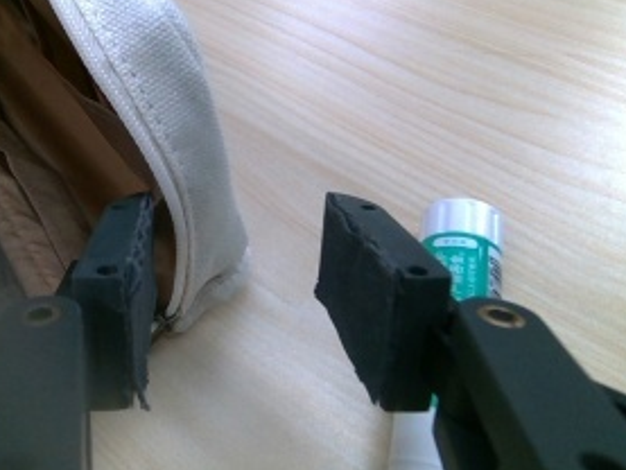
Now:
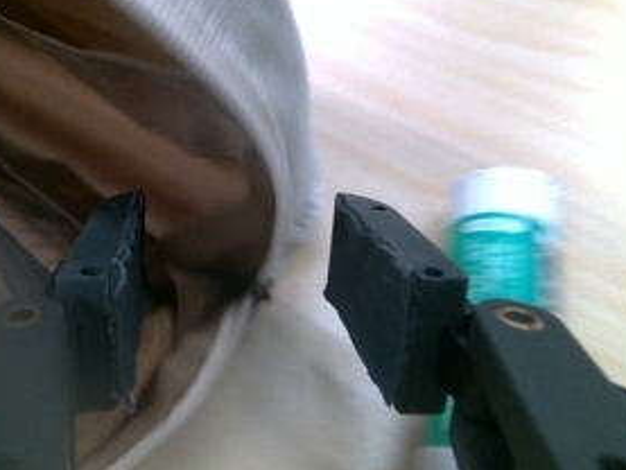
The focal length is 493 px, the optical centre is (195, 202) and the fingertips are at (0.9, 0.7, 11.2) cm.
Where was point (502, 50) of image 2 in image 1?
[468, 103]
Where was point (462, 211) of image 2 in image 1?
[428, 231]
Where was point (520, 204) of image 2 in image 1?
[473, 227]
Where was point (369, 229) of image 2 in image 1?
[357, 228]
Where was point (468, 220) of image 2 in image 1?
[434, 238]
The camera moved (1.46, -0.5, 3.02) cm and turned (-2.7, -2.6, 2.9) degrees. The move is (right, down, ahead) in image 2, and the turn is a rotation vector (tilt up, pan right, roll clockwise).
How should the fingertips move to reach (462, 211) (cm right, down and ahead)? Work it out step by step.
Same point in image 1: (428, 231)
Lens distortion: small
Corrected for the turn = (428, 231) rotated by (2.7, 2.6, -2.9) degrees = (456, 195)
Shift in y = 195 − 211 = -16 px
Pixels from centre = 195 − 202 = -7 px
Depth = (focal length × move down − pixels from centre × move ahead) / shift = (493 × (-0.5) − (-7) × 3.02) / (-16) = (-246.5 − (-21.14)) / (-16) = -225.36 / (-16) = 14.1 cm
Right of the camera = (x − centre x) × depth / focal length = (462 − 195) × 14.1 / 493 = 7.6 cm
Down from the camera = (y − centre y) × depth / focal length = (211 − 202) × 14.1 / 493 = 0.3 cm
Offset = (right, down, depth) − fingertips = (7.6, 0.3, 14.1) − (0.9, 0.7, 11.2) = (6.7, -0.4, 2.9) cm
Between the fingers? no
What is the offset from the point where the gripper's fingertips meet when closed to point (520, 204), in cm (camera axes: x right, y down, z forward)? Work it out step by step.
Same point in image 1: (473, 227)
Lens distortion: small
Corrected for the turn = (473, 227) rotated by (2.7, 2.6, -2.9) degrees = (503, 189)
Shift in x = 503 − 520 = -17 px
Pixels from centre = 503 − 195 = 308 px
Depth = (focal length × move right − pixels from centre × move ahead) / shift = (493 × 1.46 − 308 × 3.02) / (-17) = (719.78 − 930.16) / (-17) = -210.38 / (-17) = 12.4 cm
Right of the camera = (x − centre x) × depth / focal length = (520 − 195) × 12.4 / 493 = 8.2 cm
Down from the camera = (y − centre y) × depth / focal length = (204 − 202) × 12.4 / 493 = 0.1 cm
Offset = (right, down, depth) − fingertips = (8.2, 0.1, 12.4) − (0.9, 0.7, 11.2) = (7.3, -0.6, 1.2) cm
Between the fingers? no
